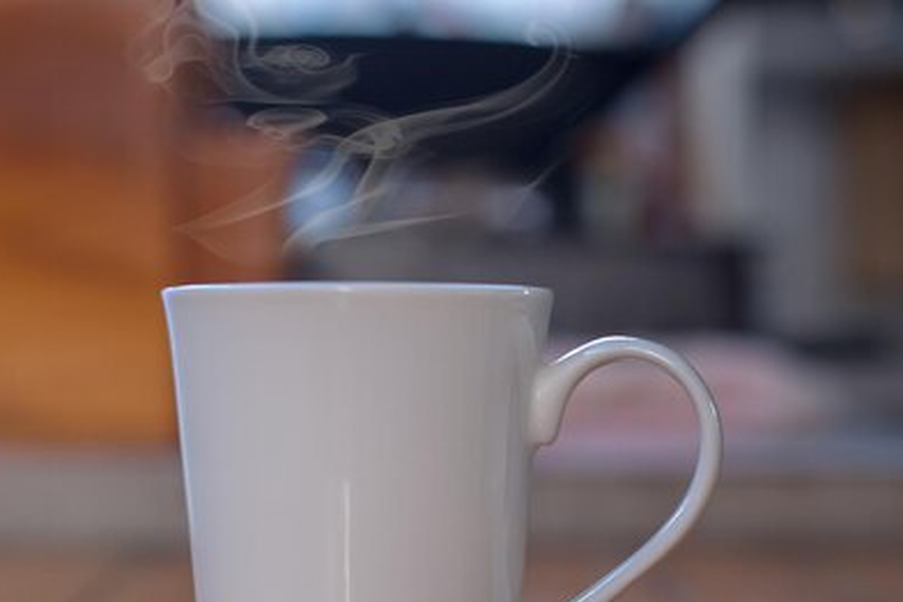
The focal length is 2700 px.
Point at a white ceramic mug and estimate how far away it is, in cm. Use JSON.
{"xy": [380, 527], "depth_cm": 57.6}
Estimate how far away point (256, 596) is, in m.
0.586
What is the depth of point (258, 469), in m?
0.583
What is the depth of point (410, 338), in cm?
57.2
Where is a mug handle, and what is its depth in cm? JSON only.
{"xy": [651, 552], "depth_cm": 59.6}
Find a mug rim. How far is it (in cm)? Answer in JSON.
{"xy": [366, 286], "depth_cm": 56.8}
